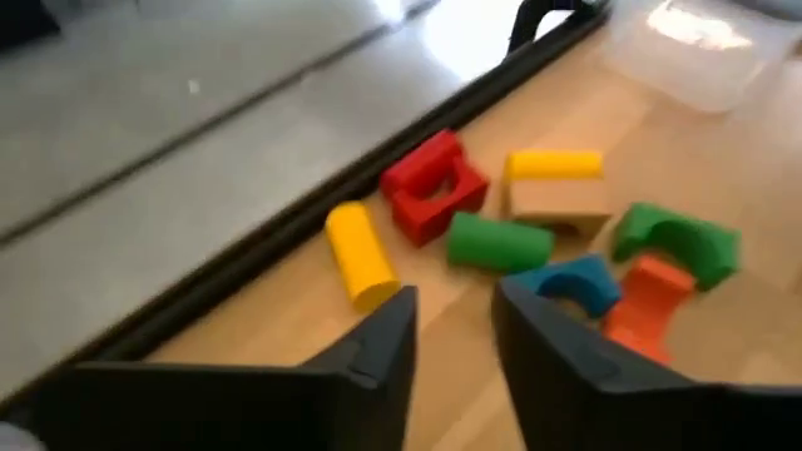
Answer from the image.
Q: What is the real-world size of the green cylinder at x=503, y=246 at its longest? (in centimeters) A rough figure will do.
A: It's about 6 cm long.
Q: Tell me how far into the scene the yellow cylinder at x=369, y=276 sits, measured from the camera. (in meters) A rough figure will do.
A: Approximately 0.23 m.
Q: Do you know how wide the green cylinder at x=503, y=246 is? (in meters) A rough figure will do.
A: About 0.03 m, judging by the image.
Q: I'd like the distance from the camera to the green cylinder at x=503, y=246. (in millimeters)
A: I'd say 242 mm.
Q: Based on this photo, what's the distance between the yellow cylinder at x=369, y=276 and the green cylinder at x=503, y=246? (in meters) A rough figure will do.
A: I'd say 0.08 m.
